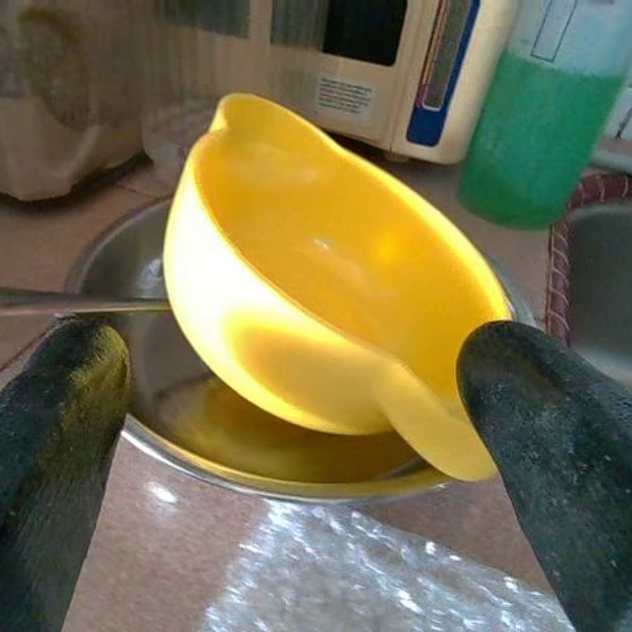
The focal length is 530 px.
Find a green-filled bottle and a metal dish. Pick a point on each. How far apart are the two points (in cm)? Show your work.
Green-filled bottle: pixel (570, 53), depth ≈ 23.2 cm
Metal dish: pixel (190, 421), depth ≈ 16.9 cm
Offset across the image ≈ 21.9 cm
Depth offset = 23.2 - 16.9 = 6.3 cm
Total distance = √(offset across the image² + depth offset²) = √(21.9² + 6.3²) = 22.8 cm
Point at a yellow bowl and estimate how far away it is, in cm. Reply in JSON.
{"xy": [328, 292], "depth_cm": 19.4}
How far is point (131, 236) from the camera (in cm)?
21.3
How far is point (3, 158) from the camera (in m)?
0.238
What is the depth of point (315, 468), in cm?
15.4
